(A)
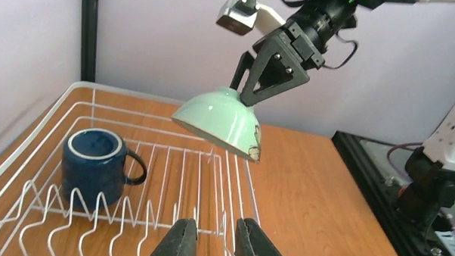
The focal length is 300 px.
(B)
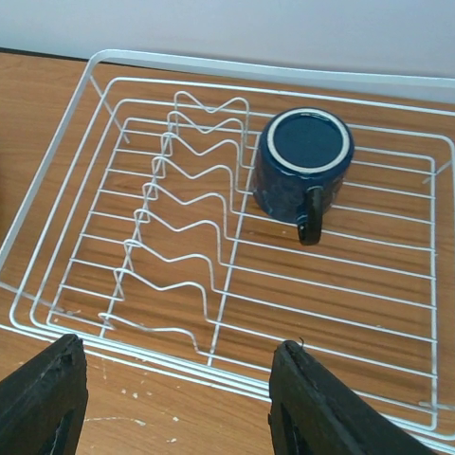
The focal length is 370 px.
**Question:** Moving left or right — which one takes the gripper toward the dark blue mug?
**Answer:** right

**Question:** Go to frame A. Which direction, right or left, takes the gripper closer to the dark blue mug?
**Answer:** left

